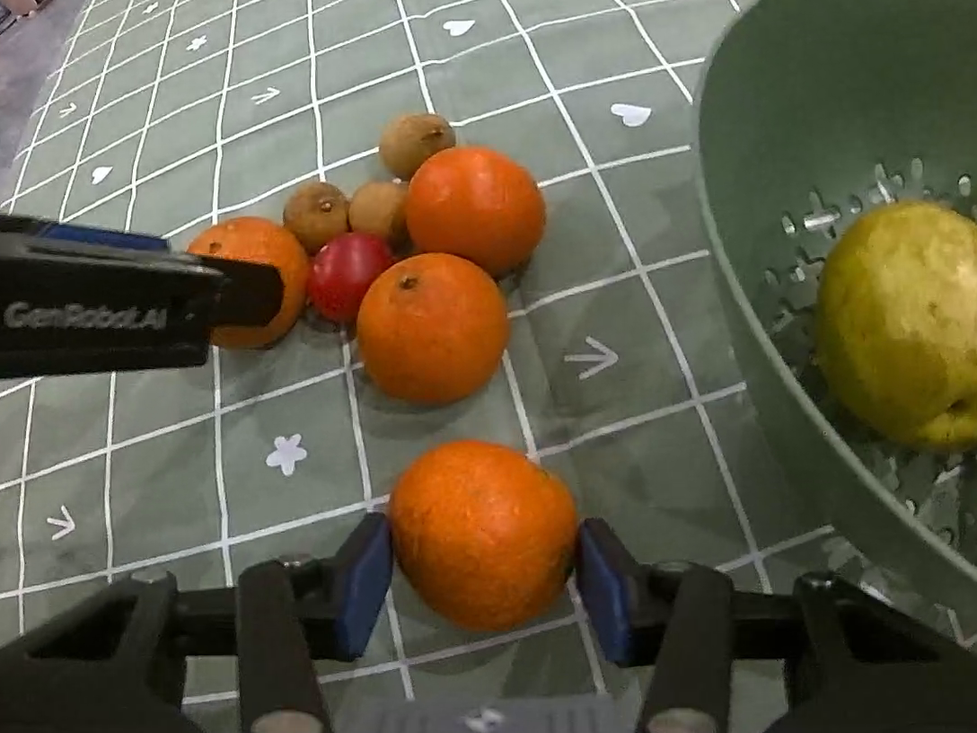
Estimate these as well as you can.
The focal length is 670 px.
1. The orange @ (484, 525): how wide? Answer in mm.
around 39 millimetres
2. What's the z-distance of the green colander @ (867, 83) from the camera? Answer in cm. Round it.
around 17 centimetres
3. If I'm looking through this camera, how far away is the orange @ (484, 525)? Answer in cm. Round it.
around 12 centimetres
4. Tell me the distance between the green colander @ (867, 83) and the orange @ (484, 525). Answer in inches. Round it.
around 7 inches
